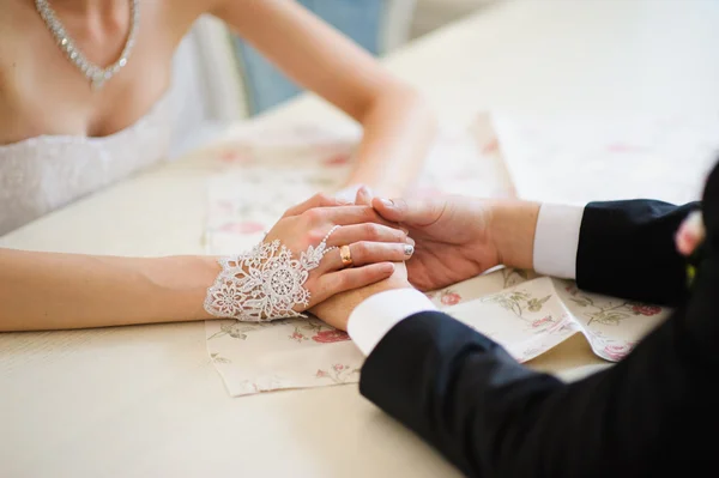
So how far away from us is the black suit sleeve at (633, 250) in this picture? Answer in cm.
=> 92.4
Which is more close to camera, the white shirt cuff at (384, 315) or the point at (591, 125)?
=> white shirt cuff at (384, 315)
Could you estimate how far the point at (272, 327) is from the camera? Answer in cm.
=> 95.4
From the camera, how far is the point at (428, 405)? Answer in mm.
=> 785
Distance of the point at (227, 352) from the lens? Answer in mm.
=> 919
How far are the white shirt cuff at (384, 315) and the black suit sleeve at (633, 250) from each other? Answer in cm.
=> 22.9
